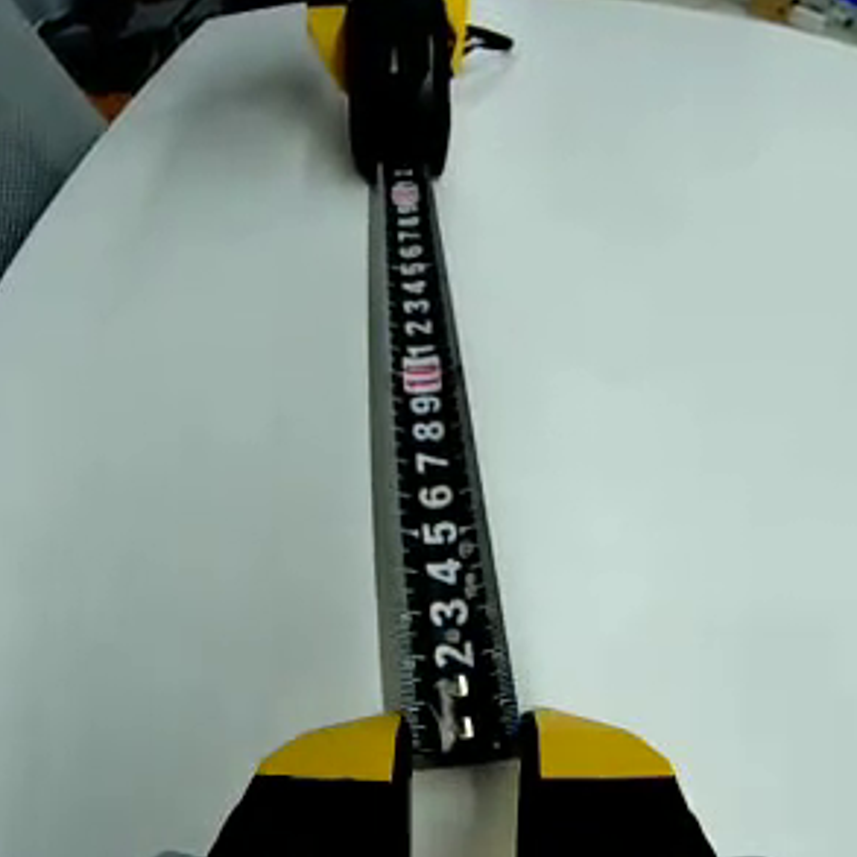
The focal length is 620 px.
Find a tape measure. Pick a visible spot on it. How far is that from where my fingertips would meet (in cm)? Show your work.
Where the fingertips would meet: at (486, 688), depth ~ 12.5 cm
Tape measure: at (454, 694), depth ~ 11.7 cm
Ahead = object depth - fingertip depth = 11.7 - 12.5 = -0.8 cm
Right of the fingertips ~ -0.7 cm
Down from the fingertips ~ -0.3 cm
Straight-line distance = sqrt(ahead**2 + right**2 + down**2) = sqrt((-0.8)**2 + (-0.7)**2 + (-0.3)**2) = 1.1 cm
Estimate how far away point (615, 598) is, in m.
0.147
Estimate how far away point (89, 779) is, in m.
0.107
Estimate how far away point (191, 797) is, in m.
0.109
